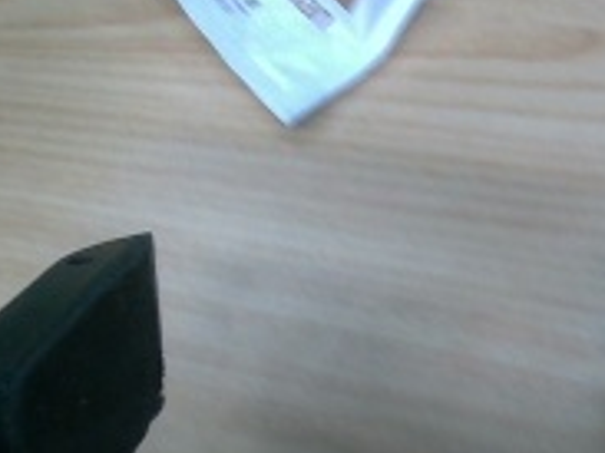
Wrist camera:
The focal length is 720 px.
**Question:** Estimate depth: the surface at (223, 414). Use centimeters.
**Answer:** Somewhere near 12.6 cm.

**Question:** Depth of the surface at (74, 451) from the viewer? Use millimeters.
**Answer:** The depth is 75 mm.

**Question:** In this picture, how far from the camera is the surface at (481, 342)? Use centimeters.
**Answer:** It's 12.5 cm away.

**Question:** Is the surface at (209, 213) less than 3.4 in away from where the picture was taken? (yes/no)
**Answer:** No.

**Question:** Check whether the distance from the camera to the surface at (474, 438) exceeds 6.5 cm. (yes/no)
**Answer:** Yes.

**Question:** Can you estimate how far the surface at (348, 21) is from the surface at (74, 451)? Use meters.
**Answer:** ~0.111 m

